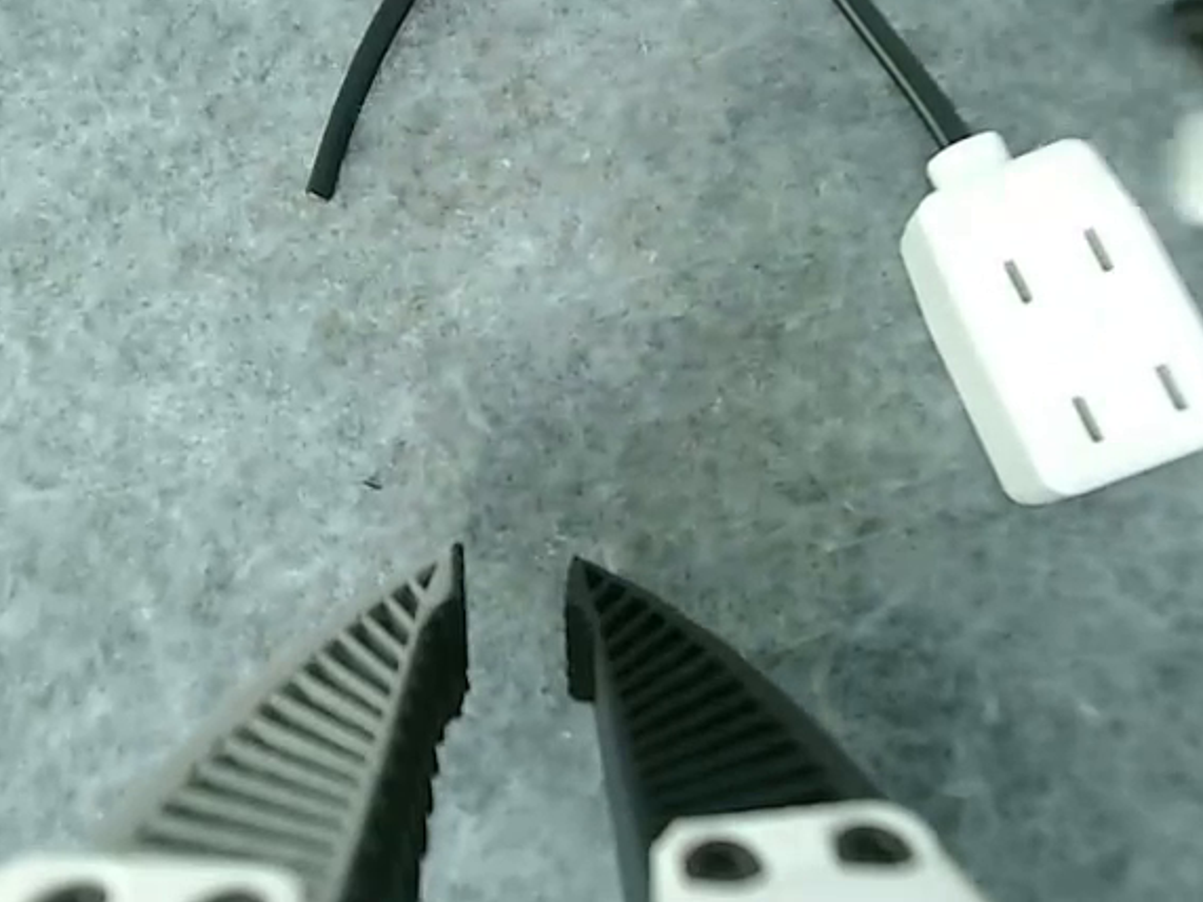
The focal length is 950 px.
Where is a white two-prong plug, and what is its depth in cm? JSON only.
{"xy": [1094, 378], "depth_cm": 12.2}
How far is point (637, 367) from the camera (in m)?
0.15
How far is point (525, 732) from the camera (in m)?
0.14
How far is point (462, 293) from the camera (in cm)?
15.9
